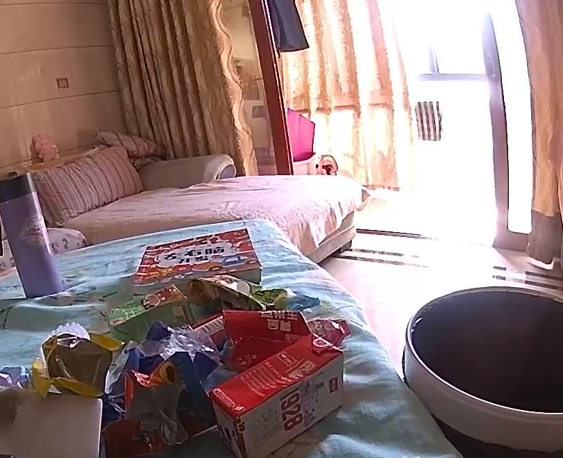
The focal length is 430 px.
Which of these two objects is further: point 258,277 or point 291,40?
point 291,40

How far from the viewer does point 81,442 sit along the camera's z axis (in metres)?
0.215

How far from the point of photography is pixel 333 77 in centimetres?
379.8

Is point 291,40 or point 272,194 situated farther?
point 291,40

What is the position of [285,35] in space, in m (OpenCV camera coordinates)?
(0.092, -1.604, 3.281)

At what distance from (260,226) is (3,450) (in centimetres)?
63.7

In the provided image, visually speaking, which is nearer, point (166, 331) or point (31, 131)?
point (166, 331)

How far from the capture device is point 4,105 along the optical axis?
7.501 feet

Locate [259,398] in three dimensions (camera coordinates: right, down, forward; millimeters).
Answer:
(-11, 96, 231)

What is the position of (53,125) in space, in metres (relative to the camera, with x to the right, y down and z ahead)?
(-1.513, -0.797, 2.610)

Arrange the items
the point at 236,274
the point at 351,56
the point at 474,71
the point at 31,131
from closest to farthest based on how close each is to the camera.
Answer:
the point at 236,274 < the point at 31,131 < the point at 474,71 < the point at 351,56

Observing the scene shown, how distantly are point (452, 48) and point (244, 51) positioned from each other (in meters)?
1.713

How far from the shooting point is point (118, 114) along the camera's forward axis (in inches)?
121.26

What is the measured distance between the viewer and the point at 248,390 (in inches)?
9.43

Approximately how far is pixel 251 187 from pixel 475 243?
1.288 meters

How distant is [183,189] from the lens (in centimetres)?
232.7

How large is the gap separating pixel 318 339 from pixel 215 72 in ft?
8.512

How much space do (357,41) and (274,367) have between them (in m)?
3.816

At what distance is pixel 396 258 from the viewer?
212.0 cm

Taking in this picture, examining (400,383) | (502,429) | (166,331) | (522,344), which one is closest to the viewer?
(502,429)

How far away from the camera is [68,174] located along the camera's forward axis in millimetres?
2214

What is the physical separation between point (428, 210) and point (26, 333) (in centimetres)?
294.5

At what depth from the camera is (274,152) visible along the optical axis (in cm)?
277.5
